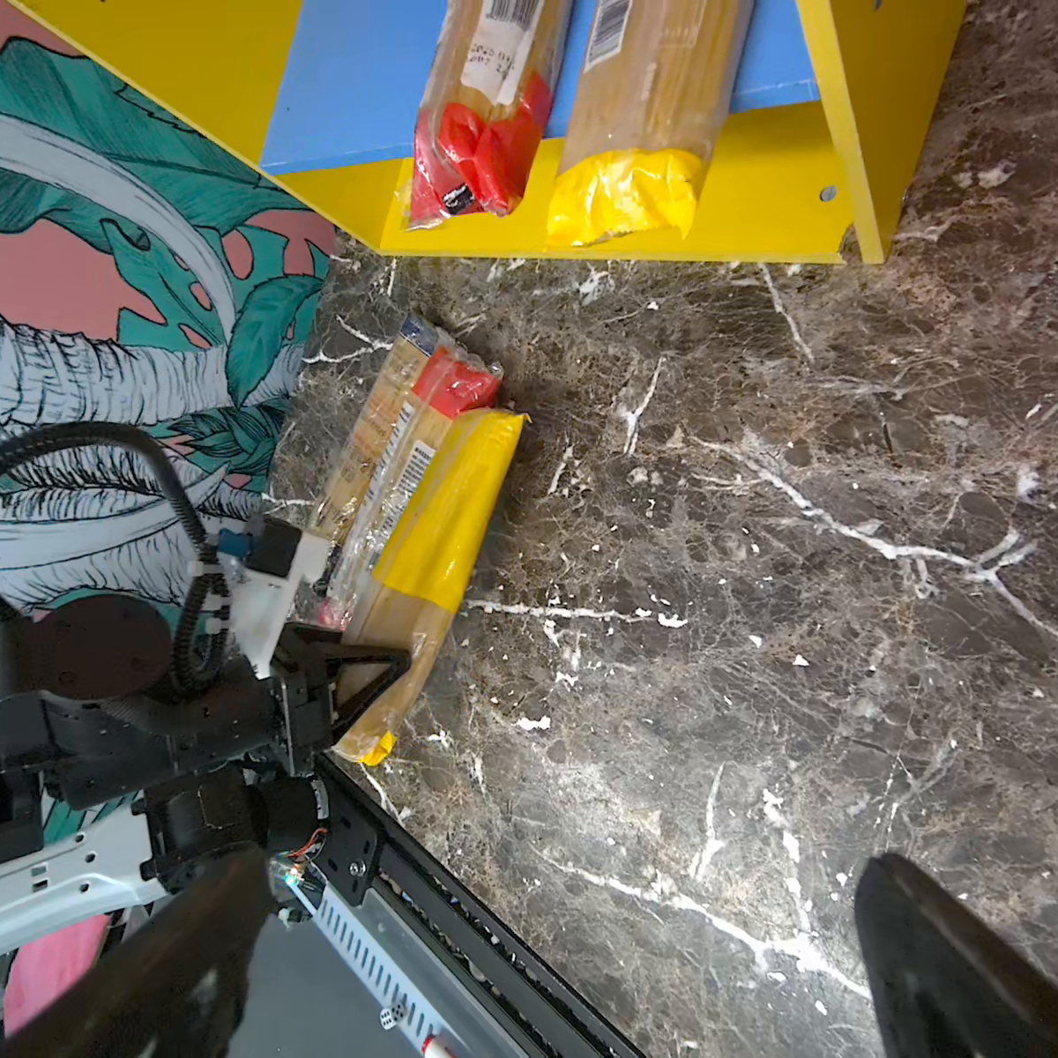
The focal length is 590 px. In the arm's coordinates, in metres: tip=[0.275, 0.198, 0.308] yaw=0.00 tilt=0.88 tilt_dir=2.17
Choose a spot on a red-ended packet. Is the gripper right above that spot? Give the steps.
Red-ended packet: pixel (452, 385)
Going straight down, the gripper lands at: (855, 749)
Gap right in the image: about -0.267 m
Gap up in the image: about 0.255 m
Image right, in the arm's axes = (cos(yaw), sin(yaw)) = (cos(0.00), sin(0.00)) = (1.000, 0.000)
Image up, in the arm's axes = (-sin(yaw), cos(yaw)) = (0.000, 1.000)
Move = gap right * image right + gap up * image up = -0.267 * (1.000, 0.000) + 0.255 * (0.000, 1.000) = (-0.267, 0.255) m
New position = tip + move = (0.275, 0.198) + (-0.267, 0.255) = (0.008, 0.453) m
Length of the move = sqrt((-0.267)^2 + 0.255^2) = 0.369 m
Lined up (within 0.02 m)? 0.369 >= 0.02, so no
